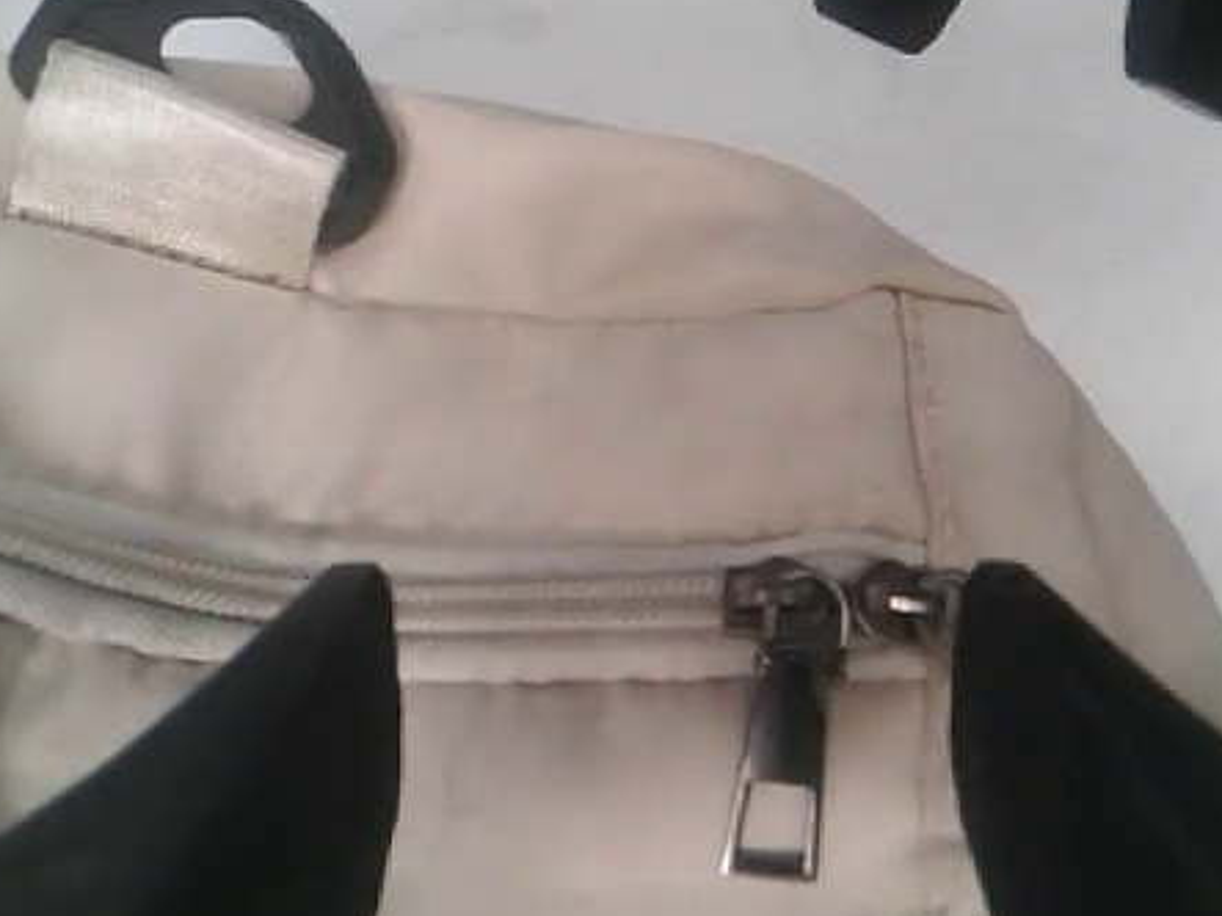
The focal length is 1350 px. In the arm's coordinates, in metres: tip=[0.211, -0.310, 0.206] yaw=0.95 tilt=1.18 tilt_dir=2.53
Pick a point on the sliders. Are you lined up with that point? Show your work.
Sliders: pixel (784, 602)
Where the gripper would land, going straight down: (687, 861)
Gap right in the picture ~ 0.012 m
Gap up in the picture ~ 0.023 m
Picture right, in the arm's axes = (cos(yaw), sin(yaw)) = (cos(0.95), sin(0.95)) = (0.582, 0.813)
Picture up, in the arm's axes = (-sin(yaw), cos(yaw)) = (-0.813, 0.582)
Move = gap right * picture right + gap up * picture up = 0.012 * (0.582, 0.813) + 0.023 * (-0.813, 0.582) = (-0.012, 0.023) m
New position = tip + move = (0.211, -0.310) + (-0.012, 0.023) = (0.199, -0.287) m
Distance to move = sqrt((-0.012)**2 + 0.023**2) = 0.026 m
Lined up (within 0.02 m)? 0.026 >= 0.02, so no
